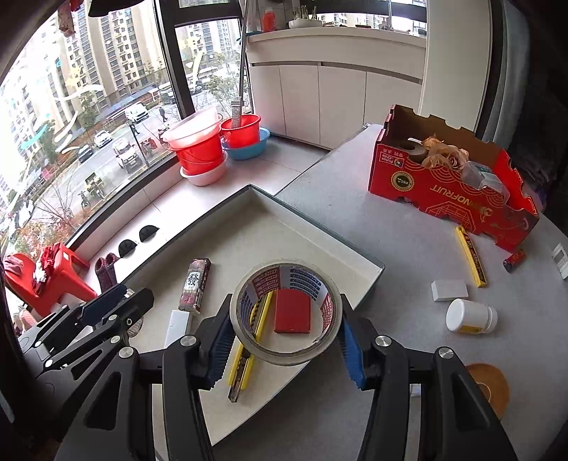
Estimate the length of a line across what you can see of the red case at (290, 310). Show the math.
True span ≈ 3.4 cm
Edges: (274, 310), (310, 310)
Span in pixels = 310 - 274 = 36 px
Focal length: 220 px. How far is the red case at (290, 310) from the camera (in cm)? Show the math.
Distance from the camera = focal length · true span / span in pixels = 220 · 3.4 / 36 = 20.8 cm
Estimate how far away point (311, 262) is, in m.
0.247
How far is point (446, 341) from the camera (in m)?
0.171
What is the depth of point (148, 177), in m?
1.173
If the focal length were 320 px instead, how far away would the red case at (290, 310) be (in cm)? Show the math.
Distance from the camera = focal length · true span / span in pixels = 320 · 3.4 / 36 = 30.2 cm
